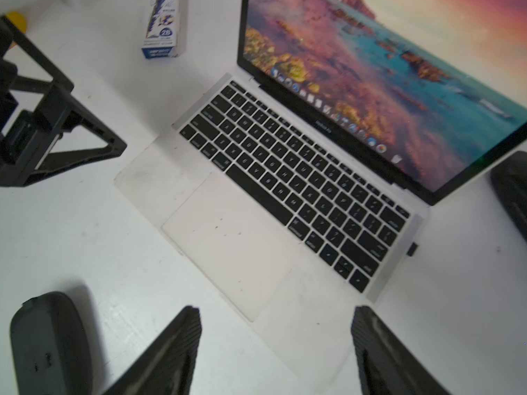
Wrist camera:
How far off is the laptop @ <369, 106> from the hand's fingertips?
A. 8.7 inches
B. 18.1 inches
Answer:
A
